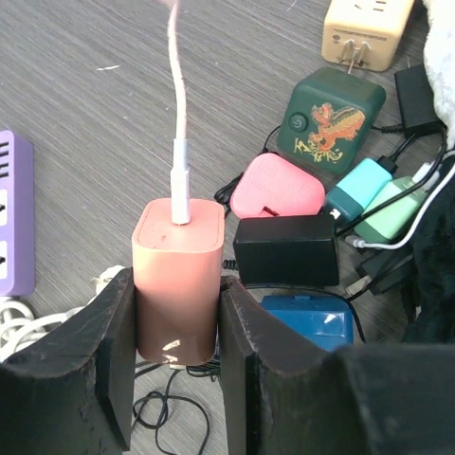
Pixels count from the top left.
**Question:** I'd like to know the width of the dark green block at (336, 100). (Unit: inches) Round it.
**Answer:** 2 inches.

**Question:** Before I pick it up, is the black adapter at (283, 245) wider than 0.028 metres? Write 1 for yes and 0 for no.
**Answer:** 1

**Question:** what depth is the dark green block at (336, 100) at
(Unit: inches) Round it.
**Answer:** 11 inches.

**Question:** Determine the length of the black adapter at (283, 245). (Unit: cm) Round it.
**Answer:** 7 centimetres.

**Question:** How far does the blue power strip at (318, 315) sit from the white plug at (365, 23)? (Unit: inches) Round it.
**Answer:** 9 inches.

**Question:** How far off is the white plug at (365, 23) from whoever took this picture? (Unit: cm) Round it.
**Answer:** 30 centimetres.

